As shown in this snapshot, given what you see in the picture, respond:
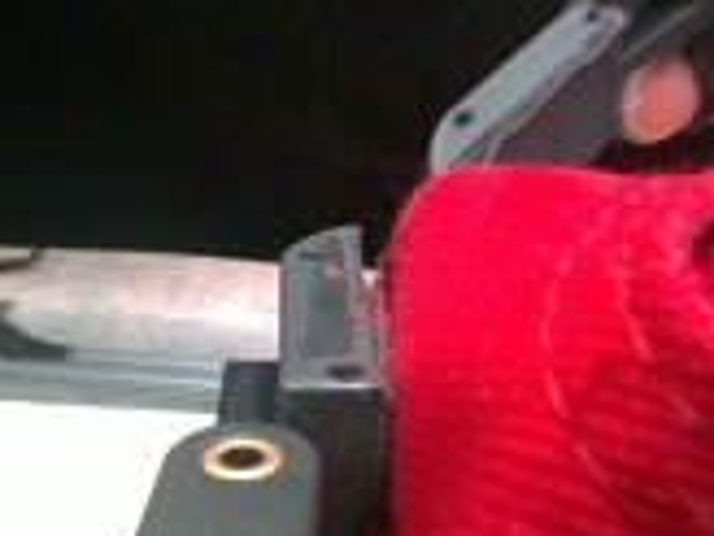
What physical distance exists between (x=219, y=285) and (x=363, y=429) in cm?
163.8

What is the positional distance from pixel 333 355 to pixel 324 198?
4.168 feet

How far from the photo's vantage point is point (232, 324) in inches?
63.33

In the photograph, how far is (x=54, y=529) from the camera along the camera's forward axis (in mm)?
462

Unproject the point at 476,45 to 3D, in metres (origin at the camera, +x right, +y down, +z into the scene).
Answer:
(0.145, -0.274, 1.184)

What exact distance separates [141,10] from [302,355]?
1.242 meters

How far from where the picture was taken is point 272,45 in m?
1.242

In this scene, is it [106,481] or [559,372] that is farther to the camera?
[106,481]

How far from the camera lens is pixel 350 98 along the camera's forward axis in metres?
1.260

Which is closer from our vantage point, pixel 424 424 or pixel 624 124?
pixel 424 424

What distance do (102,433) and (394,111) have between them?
818 mm

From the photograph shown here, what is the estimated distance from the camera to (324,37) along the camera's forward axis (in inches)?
47.97

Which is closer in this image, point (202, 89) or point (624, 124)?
point (624, 124)

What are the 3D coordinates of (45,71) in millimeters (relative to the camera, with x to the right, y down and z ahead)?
(-450, -283, 1338)

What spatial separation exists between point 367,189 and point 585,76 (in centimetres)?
118.1

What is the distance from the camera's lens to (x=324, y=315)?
0.345 ft

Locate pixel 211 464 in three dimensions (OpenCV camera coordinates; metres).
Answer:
(-0.012, 0.016, 0.076)

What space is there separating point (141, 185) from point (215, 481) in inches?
54.67

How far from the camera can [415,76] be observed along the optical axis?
1222 millimetres

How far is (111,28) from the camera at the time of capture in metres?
1.275

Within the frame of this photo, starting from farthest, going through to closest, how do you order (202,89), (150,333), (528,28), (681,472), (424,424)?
(150,333) > (202,89) > (528,28) > (424,424) > (681,472)

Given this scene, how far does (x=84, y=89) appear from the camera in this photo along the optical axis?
1341 mm

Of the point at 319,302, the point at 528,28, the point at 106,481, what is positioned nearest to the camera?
the point at 319,302
